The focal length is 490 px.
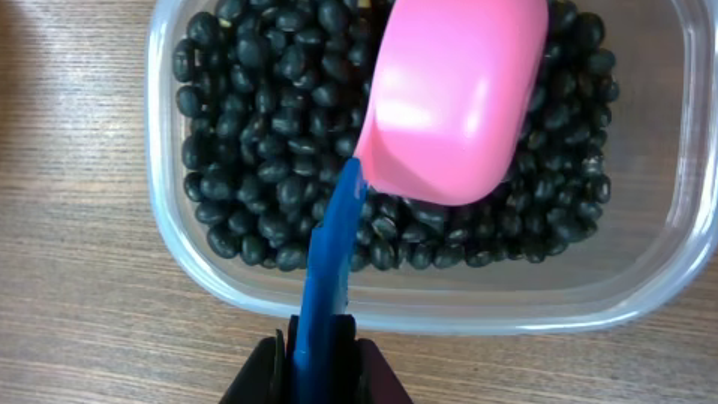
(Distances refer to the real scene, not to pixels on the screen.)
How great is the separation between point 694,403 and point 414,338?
118 millimetres

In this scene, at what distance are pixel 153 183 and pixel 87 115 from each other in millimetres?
103

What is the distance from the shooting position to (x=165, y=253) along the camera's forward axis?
0.222m

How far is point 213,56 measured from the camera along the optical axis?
14.1 cm

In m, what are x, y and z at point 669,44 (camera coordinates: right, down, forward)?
(0.120, -0.062, 0.196)

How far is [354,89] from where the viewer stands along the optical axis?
15.1 cm

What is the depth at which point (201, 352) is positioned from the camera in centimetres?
22.8

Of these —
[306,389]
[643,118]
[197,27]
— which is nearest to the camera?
[306,389]

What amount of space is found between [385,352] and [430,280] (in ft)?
0.232

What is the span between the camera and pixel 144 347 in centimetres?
23.0

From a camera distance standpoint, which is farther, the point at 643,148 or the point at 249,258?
the point at 643,148

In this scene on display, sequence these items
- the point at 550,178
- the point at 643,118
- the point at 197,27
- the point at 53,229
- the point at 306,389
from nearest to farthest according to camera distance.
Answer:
1. the point at 306,389
2. the point at 197,27
3. the point at 550,178
4. the point at 643,118
5. the point at 53,229

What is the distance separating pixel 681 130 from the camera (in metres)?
0.200

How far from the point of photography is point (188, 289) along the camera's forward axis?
224mm

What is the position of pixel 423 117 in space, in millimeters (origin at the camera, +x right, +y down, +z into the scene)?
(17, -22, 129)

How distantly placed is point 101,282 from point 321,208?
13.8 cm

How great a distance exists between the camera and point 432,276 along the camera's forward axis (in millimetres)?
168

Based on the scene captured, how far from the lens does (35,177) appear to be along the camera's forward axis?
221 millimetres

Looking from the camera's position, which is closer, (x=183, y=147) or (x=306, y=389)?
(x=306, y=389)

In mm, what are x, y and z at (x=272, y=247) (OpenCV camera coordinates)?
(-28, 15, 156)

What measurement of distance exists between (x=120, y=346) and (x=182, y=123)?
144 millimetres

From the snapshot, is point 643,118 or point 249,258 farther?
point 643,118

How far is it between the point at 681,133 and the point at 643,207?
1.25 inches
